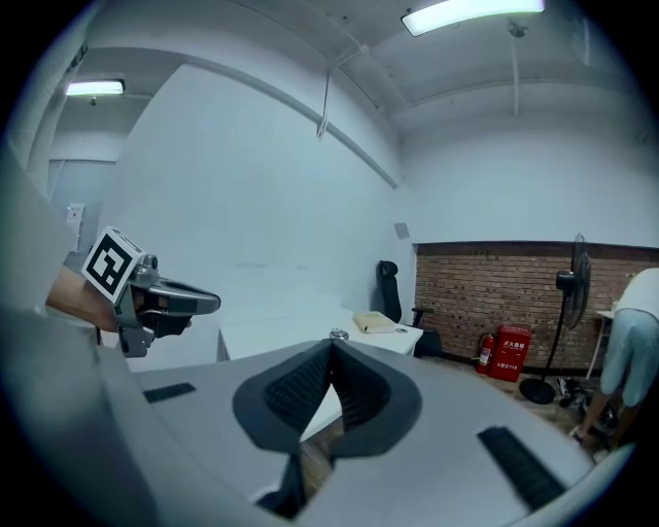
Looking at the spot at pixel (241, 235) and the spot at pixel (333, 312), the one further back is the spot at pixel (333, 312).
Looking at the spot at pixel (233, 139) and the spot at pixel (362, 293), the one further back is the spot at pixel (362, 293).
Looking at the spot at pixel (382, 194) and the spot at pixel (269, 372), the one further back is the spot at pixel (382, 194).
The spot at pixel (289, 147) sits 0.840m from the camera.
